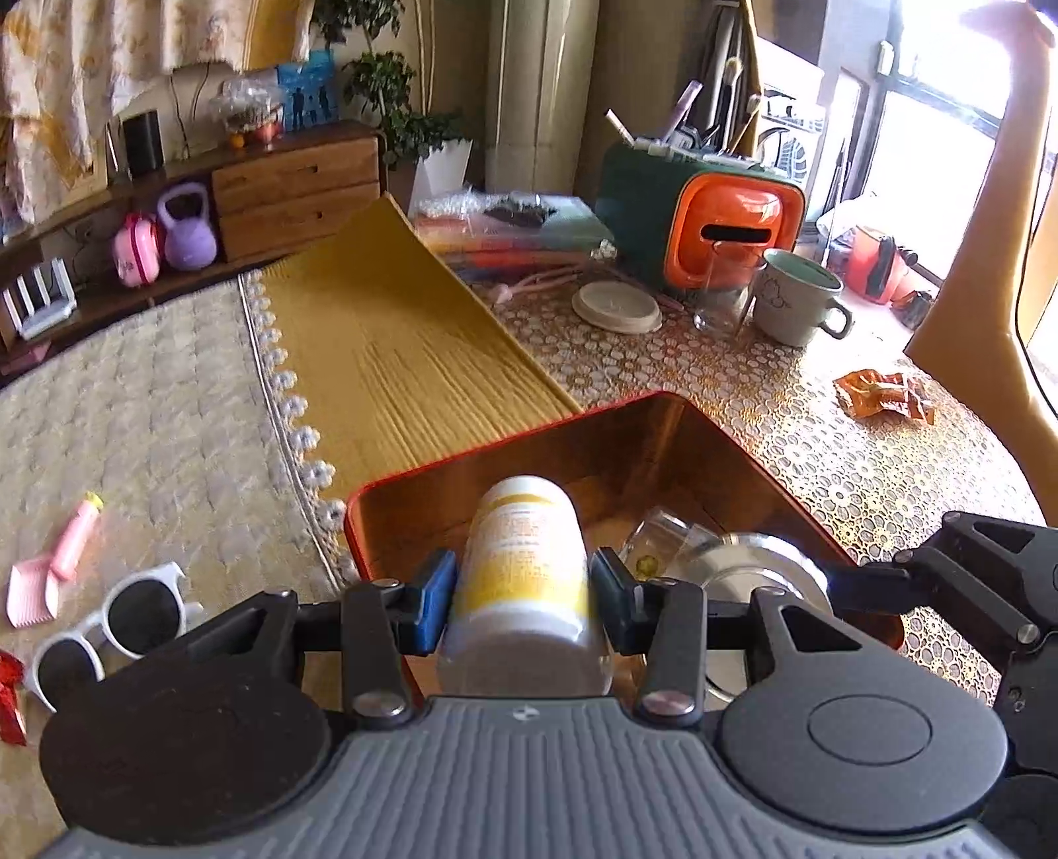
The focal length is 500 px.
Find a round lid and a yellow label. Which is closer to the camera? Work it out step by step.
Round lid: at (614, 306), depth: about 43.6 cm
Yellow label: at (522, 567), depth: about 11.9 cm
Comparison: 11.9 < 43.6
Closer: yellow label
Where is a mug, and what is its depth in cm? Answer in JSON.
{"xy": [801, 297], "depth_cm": 39.0}
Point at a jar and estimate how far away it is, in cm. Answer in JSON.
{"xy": [754, 575], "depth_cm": 14.5}
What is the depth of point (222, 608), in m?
0.207
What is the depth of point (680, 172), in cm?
37.7
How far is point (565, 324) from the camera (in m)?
0.421
